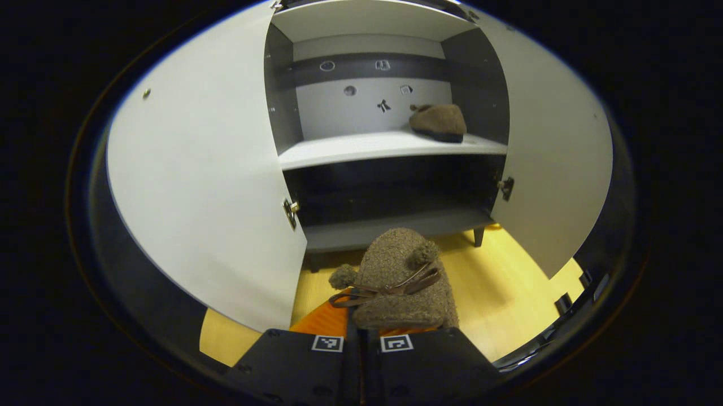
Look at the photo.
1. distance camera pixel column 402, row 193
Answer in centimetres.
51.5 centimetres.
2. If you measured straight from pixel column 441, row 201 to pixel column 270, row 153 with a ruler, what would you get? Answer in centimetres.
42.8 centimetres.
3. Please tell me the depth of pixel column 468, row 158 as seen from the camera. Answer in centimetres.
44.1 centimetres.
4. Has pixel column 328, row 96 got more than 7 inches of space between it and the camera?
Yes.
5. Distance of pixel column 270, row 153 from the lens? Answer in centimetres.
24.3 centimetres.
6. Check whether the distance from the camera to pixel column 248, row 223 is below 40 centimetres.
Yes.
